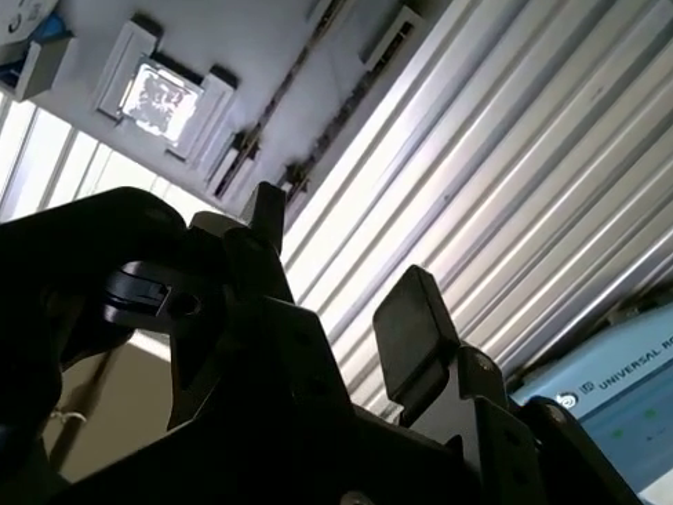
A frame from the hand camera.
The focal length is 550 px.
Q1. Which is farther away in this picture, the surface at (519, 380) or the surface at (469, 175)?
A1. The surface at (519, 380)

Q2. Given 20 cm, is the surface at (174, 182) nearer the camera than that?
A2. No

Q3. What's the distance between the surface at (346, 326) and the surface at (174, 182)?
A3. Approximately 16 cm

